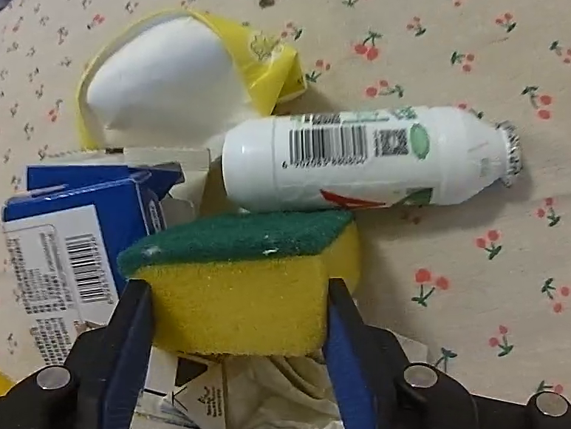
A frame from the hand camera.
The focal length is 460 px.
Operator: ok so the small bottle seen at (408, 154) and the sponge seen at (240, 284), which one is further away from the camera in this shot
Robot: The small bottle is deeper.
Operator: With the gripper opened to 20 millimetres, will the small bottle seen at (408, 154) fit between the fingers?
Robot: no
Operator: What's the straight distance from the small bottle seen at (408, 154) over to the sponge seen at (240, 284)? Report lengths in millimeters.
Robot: Approximately 83 millimetres.
